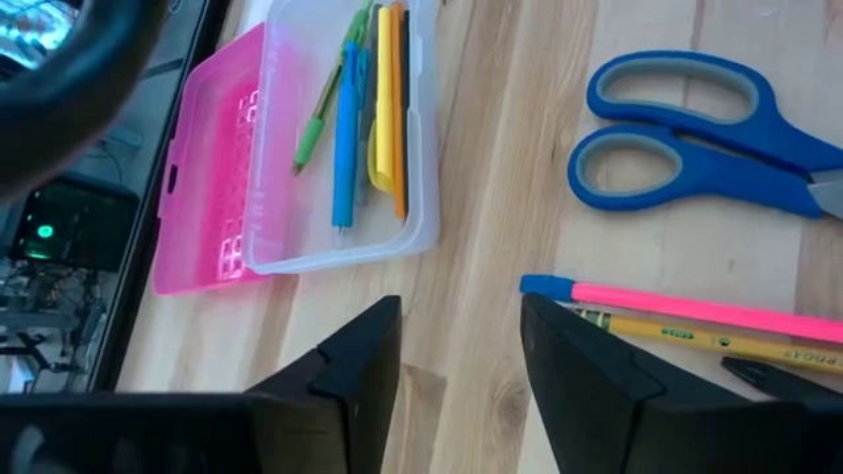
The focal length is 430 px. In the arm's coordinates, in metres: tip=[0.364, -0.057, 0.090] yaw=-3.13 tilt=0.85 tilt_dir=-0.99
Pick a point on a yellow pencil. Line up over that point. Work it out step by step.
Yellow pencil: at (821, 360)
Where the gripper would land: (565, 346)
Error right in the image ≈ 0.084 m
Error up in the image ≈ -0.009 m
Image right, in the arm's axes = (cos(yaw), sin(yaw)) = (cos(-3.13), sin(-3.13)) = (-1.000, -0.012)
Image up, in the arm's axes = (-sin(yaw), cos(yaw)) = (0.012, -1.000)
Move = error right · image right + error up · image up = 0.084 · (-1.000, -0.012) + (-0.009) · (0.012, -1.000) = (-0.084, 0.008) m
New position = tip + move = (0.364, -0.057) + (-0.084, 0.008) = (0.280, -0.049) m
Length of the move = √((-0.084)² + 0.008²) = 0.084 m
Lined up already (within 0.02 m)? 0.084 ≥ 0.02, so no
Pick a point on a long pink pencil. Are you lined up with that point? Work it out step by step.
Long pink pencil: at (563, 290)
Where the gripper would land: (565, 346)
Error right in the image ≈ 0.003 m
Error up in the image ≈ 0.023 m
Image right, in the arm's axes = (cos(yaw), sin(yaw)) = (cos(-3.13), sin(-3.13)) = (-1.000, -0.012)
Image up, in the arm's axes = (-sin(yaw), cos(yaw)) = (0.012, -1.000)
Move = error right · image right + error up · image up = 0.003 · (-1.000, -0.012) + 0.023 · (0.012, -1.000) = (-0.003, -0.023) m
New position = tip + move = (0.364, -0.057) + (-0.003, -0.023) = (0.361, -0.080) m
Length of the move = √((-0.003)² + (-0.023)²) = 0.023 m
Lined up (within 0.02 m)? 0.023 ≥ 0.02, so no
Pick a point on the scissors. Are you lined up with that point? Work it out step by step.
Scissors: at (792, 182)
Where the gripper would land: (565, 346)
Error right in the image ≈ 0.090 m
Error up in the image ≈ 0.052 m
Image right, in the arm's axes = (cos(yaw), sin(yaw)) = (cos(-3.13), sin(-3.13)) = (-1.000, -0.012)
Image up, in the arm's axes = (-sin(yaw), cos(yaw)) = (0.012, -1.000)
Move = error right · image right + error up · image up = 0.090 · (-1.000, -0.012) + 0.052 · (0.012, -1.000) = (-0.089, -0.053) m
New position = tip + move = (0.364, -0.057) + (-0.089, -0.053) = (0.275, -0.110) m
Length of the move = √((-0.089)² + (-0.053)²) = 0.104 m
Lined up (within 0.02 m)? 0.104 ≥ 0.02, so no
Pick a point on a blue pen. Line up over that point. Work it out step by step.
Blue pen: at (349, 99)
Where the gripper would land: (565, 346)
Error right in the image ≈ -0.116 m
Error up in the image ≈ 0.161 m
Image right, in the arm's axes = (cos(yaw), sin(yaw)) = (cos(-3.13), sin(-3.13)) = (-1.000, -0.012)
Image up, in the arm's axes = (-sin(yaw), cos(yaw)) = (0.012, -1.000)
Move = error right · image right + error up · image up = -0.116 · (-1.000, -0.012) + 0.161 · (0.012, -1.000) = (0.118, -0.160) m
New position = tip + move = (0.364, -0.057) + (0.118, -0.160) = (0.482, -0.217) m
Length of the move = √(0.118² + (-0.160)²) = 0.199 m
Lined up already (within 0.02 m)? 0.199 ≥ 0.02, so no
